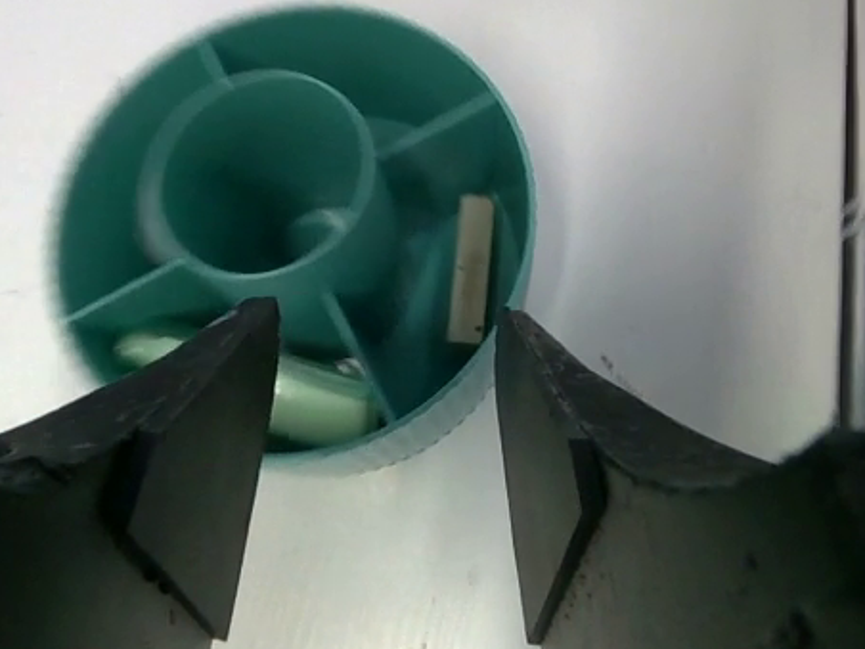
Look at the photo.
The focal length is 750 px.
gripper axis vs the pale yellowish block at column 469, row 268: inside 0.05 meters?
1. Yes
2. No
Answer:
2
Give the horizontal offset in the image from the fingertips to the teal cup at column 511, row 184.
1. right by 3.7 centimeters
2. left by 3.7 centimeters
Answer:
1
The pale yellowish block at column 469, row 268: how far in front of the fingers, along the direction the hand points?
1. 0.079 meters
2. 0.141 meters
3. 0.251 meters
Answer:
1
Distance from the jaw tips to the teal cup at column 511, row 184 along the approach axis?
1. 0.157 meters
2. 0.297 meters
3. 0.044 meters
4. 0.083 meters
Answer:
4
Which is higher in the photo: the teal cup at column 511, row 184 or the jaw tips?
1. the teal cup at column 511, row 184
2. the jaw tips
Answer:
1
